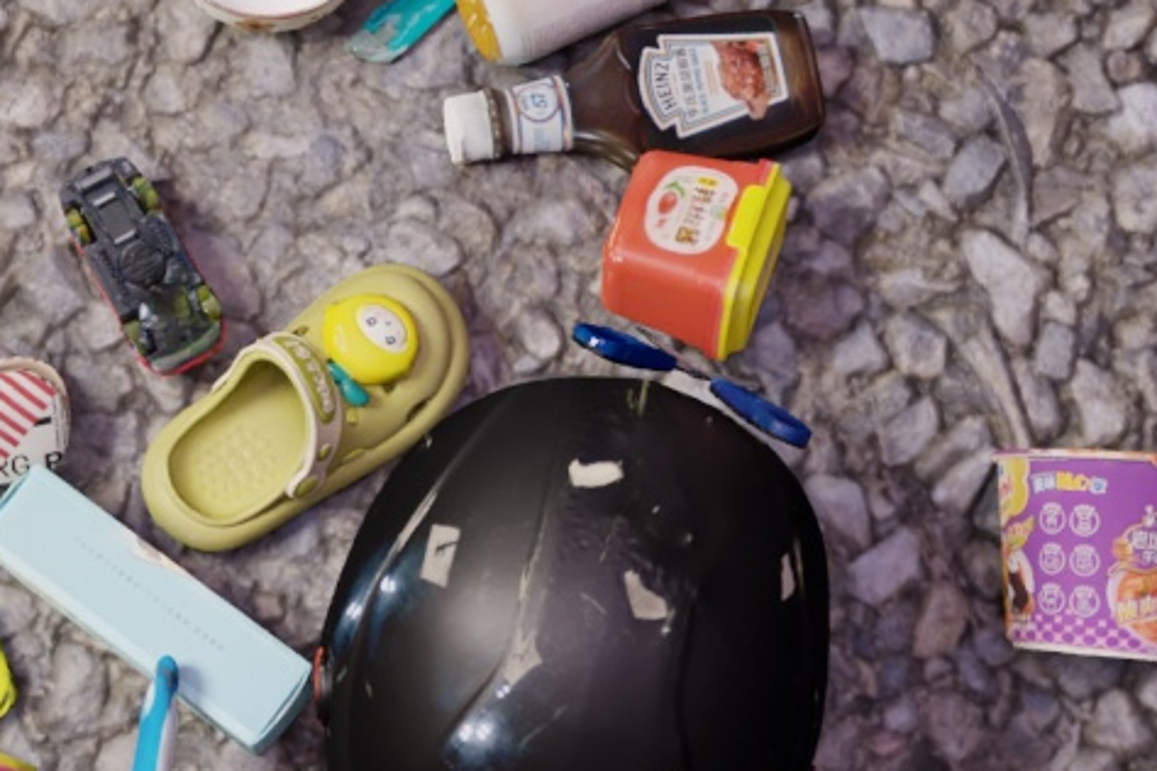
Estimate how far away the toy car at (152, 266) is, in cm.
116.1
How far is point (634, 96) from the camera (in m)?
1.160
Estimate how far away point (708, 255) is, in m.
1.105
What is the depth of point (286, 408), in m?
1.087
